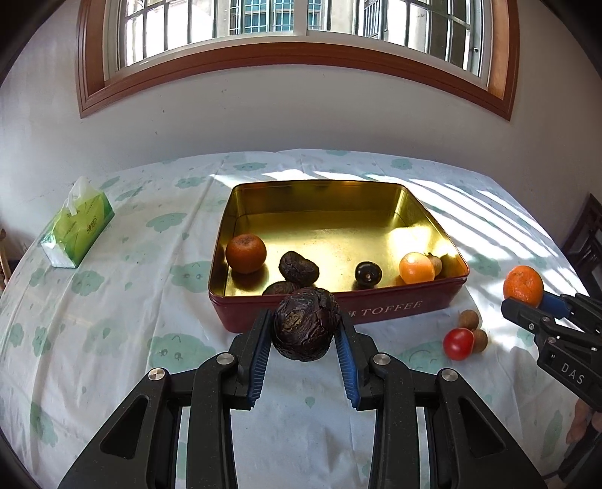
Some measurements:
What's the distance from my viewpoint to the table seen at 124,301?
=> Approximately 19.9 centimeters.
Please work out how wide the dark wrinkly round fruit seen at 305,323 is.
=> About 3.1 centimeters across.
What is the depth value of the red-and-gold metal tin seen at 376,310?
=> I'd say 18.5 centimeters.
What's the depth to the dark wrinkly round fruit seen at 305,323?
=> 10.1 centimeters or so.
